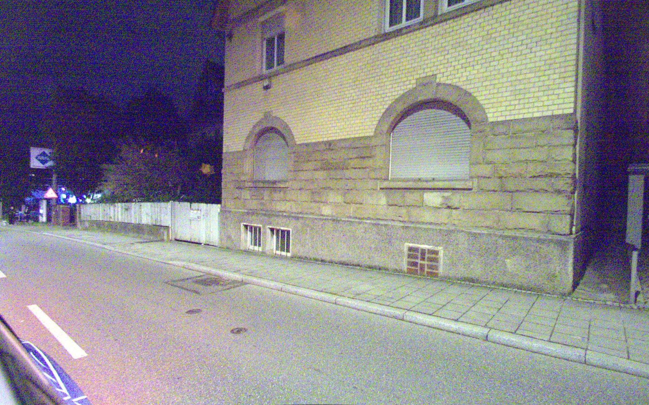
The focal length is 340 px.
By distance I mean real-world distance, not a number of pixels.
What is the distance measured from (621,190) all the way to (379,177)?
1071 centimetres

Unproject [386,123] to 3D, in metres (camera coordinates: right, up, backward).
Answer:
(1.38, 1.57, -6.93)

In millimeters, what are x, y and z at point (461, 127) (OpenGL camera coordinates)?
(2606, 1317, -6199)

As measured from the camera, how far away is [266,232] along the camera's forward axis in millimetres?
9403

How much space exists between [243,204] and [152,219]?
6274 mm

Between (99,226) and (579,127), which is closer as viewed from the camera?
(579,127)

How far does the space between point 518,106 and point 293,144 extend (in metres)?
5.15

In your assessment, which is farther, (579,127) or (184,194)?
(184,194)

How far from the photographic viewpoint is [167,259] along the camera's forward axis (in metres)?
9.20

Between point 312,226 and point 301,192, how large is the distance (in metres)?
0.93

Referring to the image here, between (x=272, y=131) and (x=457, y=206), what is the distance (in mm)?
5679

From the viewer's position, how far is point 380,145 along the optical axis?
7.04 metres

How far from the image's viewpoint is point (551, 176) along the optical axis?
5102mm

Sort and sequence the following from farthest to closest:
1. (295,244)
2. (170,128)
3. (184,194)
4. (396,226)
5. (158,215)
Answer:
(170,128), (184,194), (158,215), (295,244), (396,226)

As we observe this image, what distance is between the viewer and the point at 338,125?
309 inches

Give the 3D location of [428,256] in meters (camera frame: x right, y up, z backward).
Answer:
(2.03, -0.99, -6.26)

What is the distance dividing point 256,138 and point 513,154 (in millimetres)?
6830

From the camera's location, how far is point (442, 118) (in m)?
6.43

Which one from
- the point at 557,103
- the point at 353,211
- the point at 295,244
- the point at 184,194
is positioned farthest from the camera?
the point at 184,194

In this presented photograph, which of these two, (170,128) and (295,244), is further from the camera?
(170,128)

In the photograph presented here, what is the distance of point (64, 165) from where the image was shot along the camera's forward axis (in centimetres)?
2680

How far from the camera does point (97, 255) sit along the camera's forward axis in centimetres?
1048

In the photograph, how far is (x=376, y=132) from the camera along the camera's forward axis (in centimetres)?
713
